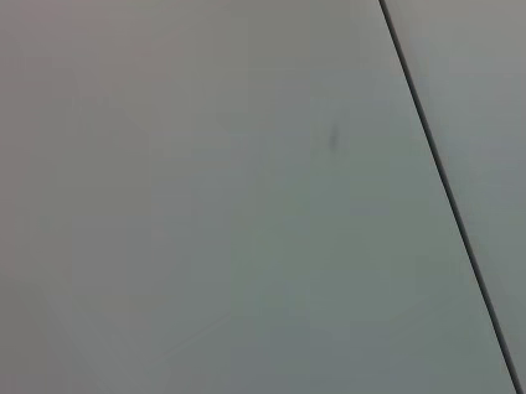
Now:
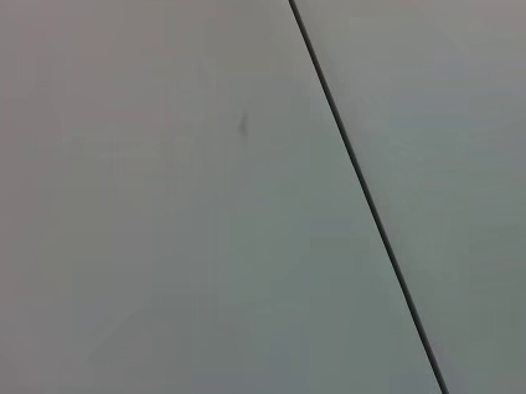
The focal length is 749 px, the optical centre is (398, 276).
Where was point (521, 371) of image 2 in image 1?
out of view
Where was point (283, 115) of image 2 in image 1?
[369, 116]
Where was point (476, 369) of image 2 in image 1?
out of view
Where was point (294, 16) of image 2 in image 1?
[384, 18]
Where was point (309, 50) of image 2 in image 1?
[398, 52]
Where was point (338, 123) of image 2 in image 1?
[424, 126]
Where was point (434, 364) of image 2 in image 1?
[514, 377]
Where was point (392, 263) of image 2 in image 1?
[474, 270]
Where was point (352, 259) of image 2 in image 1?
[433, 263]
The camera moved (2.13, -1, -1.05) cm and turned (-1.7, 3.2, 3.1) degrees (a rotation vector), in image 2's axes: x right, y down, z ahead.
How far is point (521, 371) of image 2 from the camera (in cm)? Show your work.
In image 1: out of view, so can't triangulate
Estimated depth ≈ 40.8 cm
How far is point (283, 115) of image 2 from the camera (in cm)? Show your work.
In image 1: (369, 116)
Lens distortion: small
With the camera's turn undone = (369, 116) rotated by (1.7, -3.2, -3.1) degrees = (317, 95)
Shift in x = 317 - 283 = 34 px
Pixels from centre = 317 - 398 = -81 px
Depth = (focal length × move right - pixels from centre × move ahead) / shift = (749 × 2.13 - (-81) × (-1.05)) / 34 = (1595.37 - 85.05) / 34 = 1510.32 / 34 = 44.4 cm
